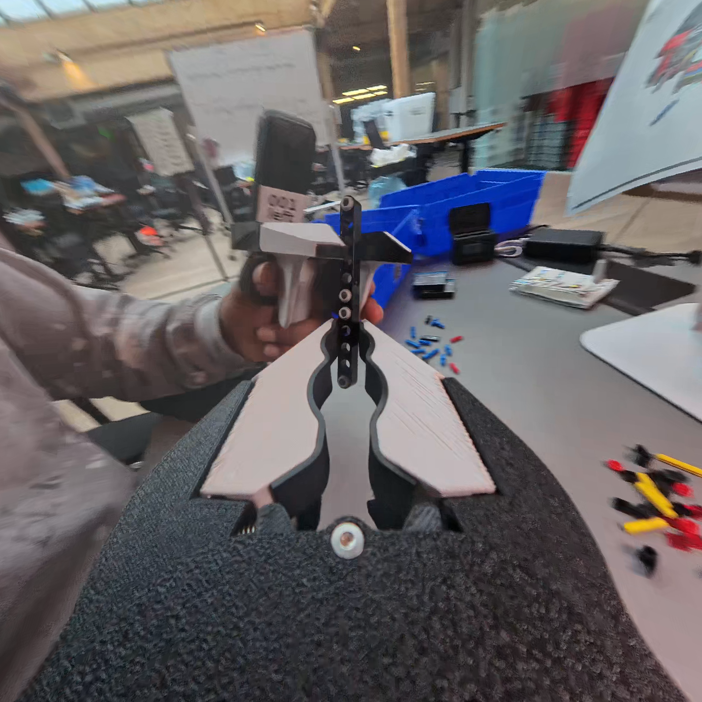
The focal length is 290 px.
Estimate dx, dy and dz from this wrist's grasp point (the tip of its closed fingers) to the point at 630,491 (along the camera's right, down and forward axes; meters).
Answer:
(0.192, 0.111, 0.049)

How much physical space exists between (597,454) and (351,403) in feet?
0.696

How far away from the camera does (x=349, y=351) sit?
0.452ft

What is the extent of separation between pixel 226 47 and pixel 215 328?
94.73 inches

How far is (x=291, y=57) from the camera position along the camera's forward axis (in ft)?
6.148

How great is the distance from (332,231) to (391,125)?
4.812 metres

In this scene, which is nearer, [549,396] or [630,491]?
[630,491]

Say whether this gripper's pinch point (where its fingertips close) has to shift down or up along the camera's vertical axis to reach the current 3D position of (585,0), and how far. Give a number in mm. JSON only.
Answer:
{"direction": "up", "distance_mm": 3835}

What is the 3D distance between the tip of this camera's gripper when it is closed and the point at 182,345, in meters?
0.236

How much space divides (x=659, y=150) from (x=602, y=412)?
0.198m

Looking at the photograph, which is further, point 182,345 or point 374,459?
point 182,345

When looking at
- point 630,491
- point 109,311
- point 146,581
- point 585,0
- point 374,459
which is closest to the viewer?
point 146,581

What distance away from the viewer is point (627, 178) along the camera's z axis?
22.5 cm

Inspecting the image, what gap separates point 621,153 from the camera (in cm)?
24.2

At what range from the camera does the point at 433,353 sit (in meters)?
0.355

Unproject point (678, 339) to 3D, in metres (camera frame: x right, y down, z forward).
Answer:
(0.334, -0.012, 0.300)

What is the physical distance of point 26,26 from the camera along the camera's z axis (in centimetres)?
427.6

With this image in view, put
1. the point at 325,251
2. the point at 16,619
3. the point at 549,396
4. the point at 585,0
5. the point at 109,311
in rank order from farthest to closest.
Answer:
1. the point at 585,0
2. the point at 109,311
3. the point at 549,396
4. the point at 16,619
5. the point at 325,251

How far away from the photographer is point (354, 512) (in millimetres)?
227

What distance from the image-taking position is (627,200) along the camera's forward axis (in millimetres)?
2698

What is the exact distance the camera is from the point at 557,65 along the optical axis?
3728 mm

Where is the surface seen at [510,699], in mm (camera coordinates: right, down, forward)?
(20, 43, 37)

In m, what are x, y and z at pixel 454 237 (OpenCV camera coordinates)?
(0.189, -0.208, 0.539)

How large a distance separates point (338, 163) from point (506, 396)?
2468mm

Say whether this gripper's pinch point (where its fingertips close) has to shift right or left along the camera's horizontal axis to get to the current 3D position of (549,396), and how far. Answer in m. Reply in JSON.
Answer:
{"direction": "right", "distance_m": 0.187}

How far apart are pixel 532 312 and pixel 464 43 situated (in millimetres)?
6953
